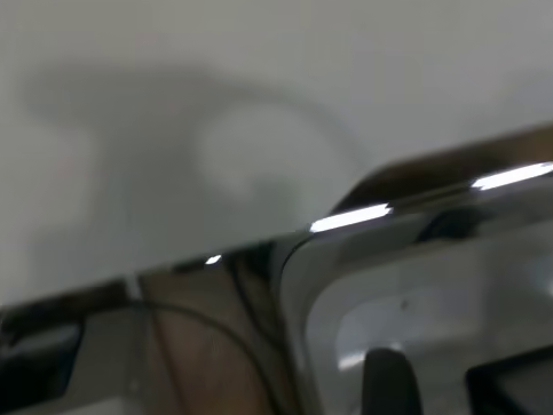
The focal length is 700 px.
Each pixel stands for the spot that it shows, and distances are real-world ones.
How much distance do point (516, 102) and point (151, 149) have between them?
196mm

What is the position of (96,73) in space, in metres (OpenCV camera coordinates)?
(-0.087, -0.065, 0.346)

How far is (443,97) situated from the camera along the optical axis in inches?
14.76

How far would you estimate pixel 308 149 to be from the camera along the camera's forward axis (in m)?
0.369

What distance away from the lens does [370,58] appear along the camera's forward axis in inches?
14.39

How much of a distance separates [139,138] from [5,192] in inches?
2.76

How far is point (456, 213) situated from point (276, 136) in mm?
114

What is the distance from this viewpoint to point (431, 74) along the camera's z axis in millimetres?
372

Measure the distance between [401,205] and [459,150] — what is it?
0.043 metres

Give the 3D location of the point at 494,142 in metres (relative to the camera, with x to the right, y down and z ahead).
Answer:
(0.120, -0.036, 0.390)

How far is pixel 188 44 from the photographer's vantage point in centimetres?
35.1

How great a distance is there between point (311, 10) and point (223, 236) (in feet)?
0.404

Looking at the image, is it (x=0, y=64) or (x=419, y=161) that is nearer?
(x=0, y=64)

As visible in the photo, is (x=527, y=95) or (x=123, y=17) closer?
(x=123, y=17)

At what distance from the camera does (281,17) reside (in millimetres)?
355

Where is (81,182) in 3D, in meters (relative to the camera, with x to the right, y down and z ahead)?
(-0.097, -0.012, 0.354)

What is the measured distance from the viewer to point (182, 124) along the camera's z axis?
1.170 ft

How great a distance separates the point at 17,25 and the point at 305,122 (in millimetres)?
145

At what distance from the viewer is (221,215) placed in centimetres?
36.8

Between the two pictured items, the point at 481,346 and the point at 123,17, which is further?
the point at 481,346

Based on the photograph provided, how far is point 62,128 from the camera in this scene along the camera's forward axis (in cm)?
34.8
